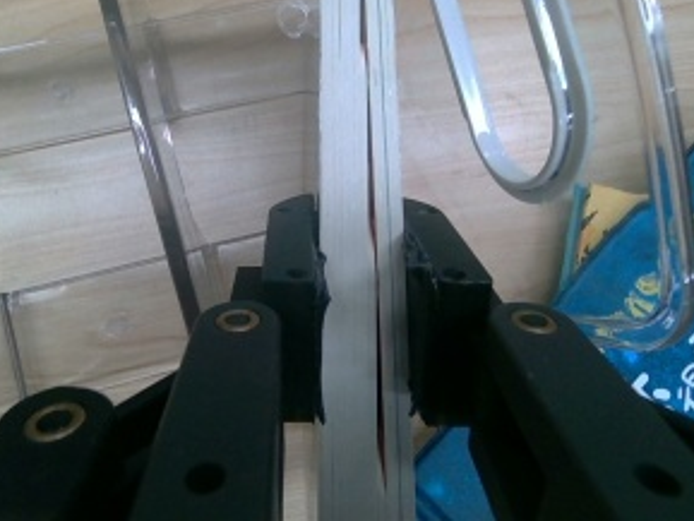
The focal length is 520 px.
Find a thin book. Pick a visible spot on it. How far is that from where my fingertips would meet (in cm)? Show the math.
Where the fingertips would meet: at (346, 242), depth ≈ 11.2 cm
Thin book: at (363, 186), depth ≈ 9.6 cm
Forward = object depth − fingertip depth = 9.6 − 11.2 = -1.6 cm
Right of the fingertips ≈ 0.2 cm
Down from the fingertips ≈ -1.1 cm
Distance = √(forward² + right² + down²) = √((-1.6)² + 0.2² + (-1.1)²) = 2.0 cm
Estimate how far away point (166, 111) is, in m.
0.219
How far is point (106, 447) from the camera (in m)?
0.058
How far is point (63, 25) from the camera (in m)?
0.217
